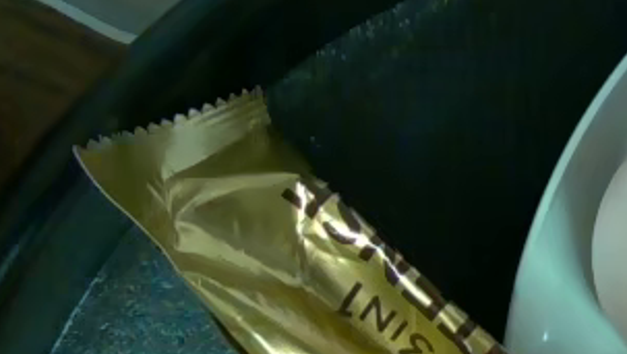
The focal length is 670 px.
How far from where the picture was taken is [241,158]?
0.12m

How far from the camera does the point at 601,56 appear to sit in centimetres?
13.8

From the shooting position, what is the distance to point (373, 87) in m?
0.14

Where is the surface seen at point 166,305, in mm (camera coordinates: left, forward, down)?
(29, 137, 26)

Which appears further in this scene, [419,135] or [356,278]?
[419,135]

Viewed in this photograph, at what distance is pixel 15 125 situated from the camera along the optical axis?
0.457ft

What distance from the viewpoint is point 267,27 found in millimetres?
127

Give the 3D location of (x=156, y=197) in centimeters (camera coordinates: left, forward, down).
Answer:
(2.5, 11.5, 0.4)

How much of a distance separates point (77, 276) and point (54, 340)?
0.046ft

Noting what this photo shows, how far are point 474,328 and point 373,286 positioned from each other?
18 millimetres

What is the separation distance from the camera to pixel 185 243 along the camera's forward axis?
0.371ft

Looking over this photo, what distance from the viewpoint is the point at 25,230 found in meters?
0.12

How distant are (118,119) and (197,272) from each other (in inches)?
1.15

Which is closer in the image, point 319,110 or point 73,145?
point 73,145

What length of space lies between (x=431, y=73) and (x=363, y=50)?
0.047ft

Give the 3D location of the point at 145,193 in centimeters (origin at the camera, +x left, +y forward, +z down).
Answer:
(2.7, 11.6, 0.3)

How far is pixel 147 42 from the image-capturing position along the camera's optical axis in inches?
4.74

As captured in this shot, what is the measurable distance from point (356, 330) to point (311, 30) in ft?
0.19

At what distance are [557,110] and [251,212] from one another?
0.225ft

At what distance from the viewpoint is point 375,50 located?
138mm
